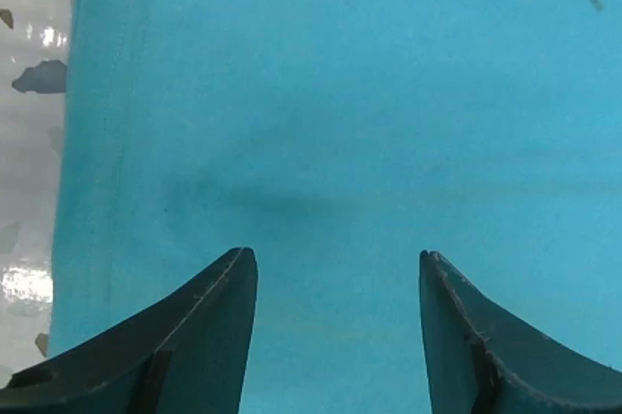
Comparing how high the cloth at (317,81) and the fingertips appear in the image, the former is higher.
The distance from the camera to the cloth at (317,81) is 0.21 m.
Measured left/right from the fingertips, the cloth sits 0.01 m left.
